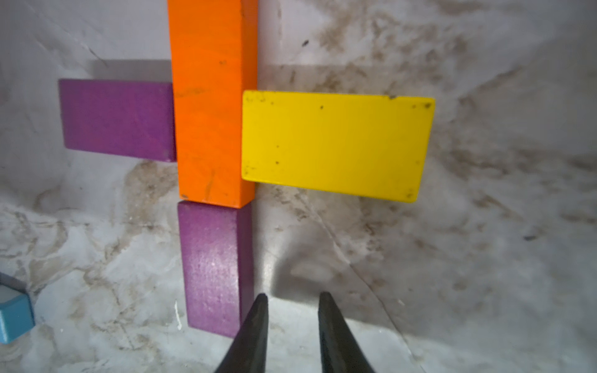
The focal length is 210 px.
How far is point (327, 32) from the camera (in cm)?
7.6
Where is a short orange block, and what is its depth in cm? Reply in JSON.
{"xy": [212, 26], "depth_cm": 7.1}
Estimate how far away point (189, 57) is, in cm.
7.5
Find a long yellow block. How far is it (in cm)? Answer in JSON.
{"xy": [347, 144], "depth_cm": 6.8}
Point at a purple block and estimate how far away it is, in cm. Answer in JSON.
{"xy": [117, 115], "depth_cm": 8.7}
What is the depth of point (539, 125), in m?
0.066
